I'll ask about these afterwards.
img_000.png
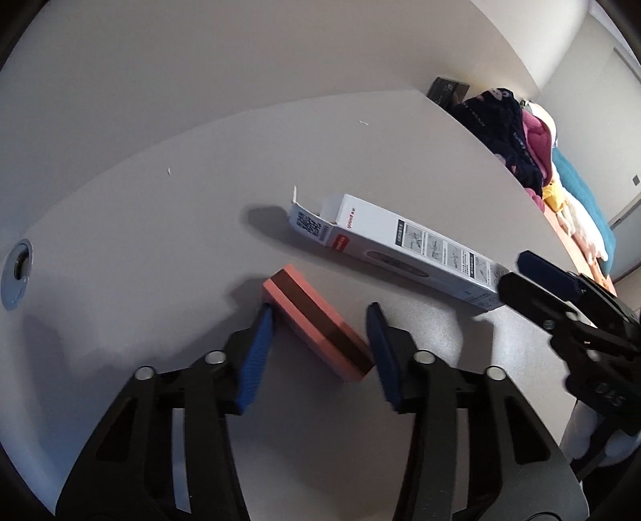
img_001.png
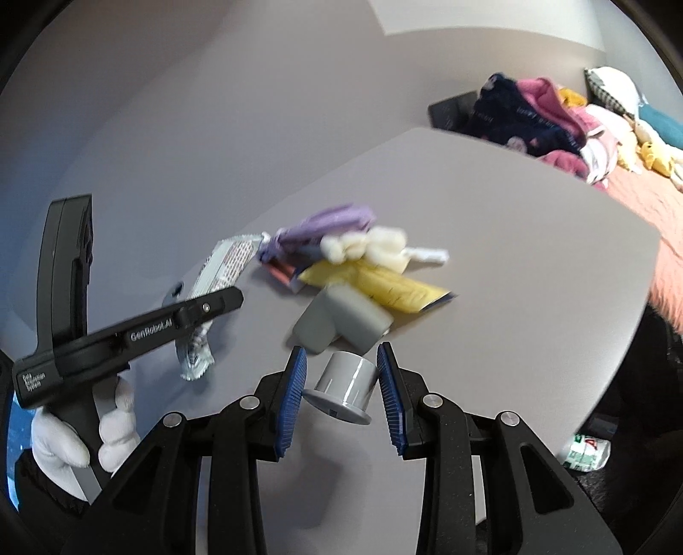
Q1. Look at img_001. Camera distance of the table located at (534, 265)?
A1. The depth of the table located at (534, 265) is 19.0 cm.

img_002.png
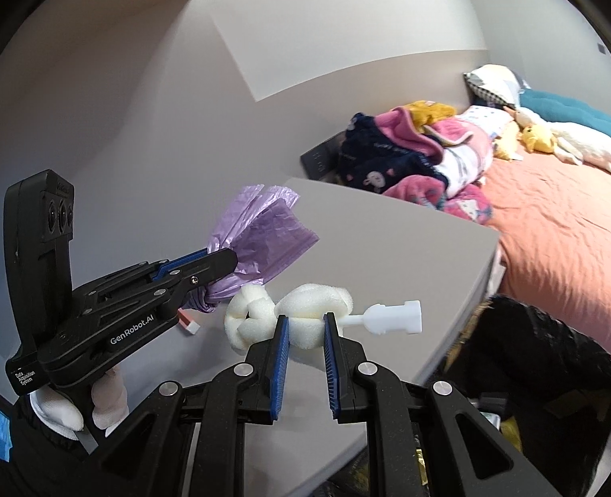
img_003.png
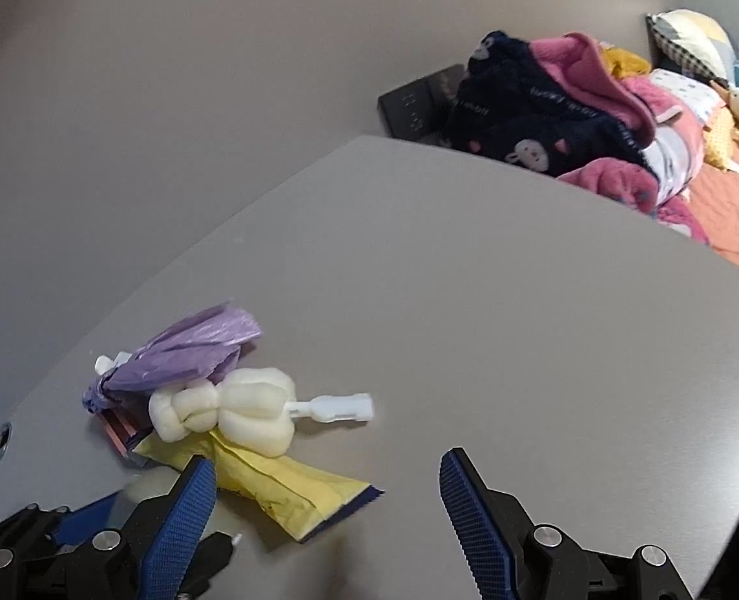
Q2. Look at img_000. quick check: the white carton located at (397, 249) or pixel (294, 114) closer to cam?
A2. Comparing how far the white carton located at (397, 249) and pixel (294, 114) are from the camera, the nearer is the white carton located at (397, 249).

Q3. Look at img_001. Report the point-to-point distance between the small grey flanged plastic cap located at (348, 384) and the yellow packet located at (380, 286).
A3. Between the small grey flanged plastic cap located at (348, 384) and the yellow packet located at (380, 286), the distance is 11.9 cm.

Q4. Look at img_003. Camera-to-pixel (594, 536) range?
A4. Along the camera's viewing axis, pixel (594, 536) is 12.5 cm out.

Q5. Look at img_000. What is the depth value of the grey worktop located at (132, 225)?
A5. The grey worktop located at (132, 225) lies at roughly 12.7 cm from the camera.

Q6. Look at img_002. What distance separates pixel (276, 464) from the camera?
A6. Looking through the camera, pixel (276, 464) is about 16.5 cm away.

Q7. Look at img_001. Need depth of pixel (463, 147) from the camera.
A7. The distance from the camera to pixel (463, 147) comes out to 35.2 cm.

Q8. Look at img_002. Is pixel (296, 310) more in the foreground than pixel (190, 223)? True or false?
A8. true

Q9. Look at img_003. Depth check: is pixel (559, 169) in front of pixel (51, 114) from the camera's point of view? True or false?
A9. false

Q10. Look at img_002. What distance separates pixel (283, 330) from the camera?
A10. Looking through the camera, pixel (283, 330) is about 10.7 cm away.

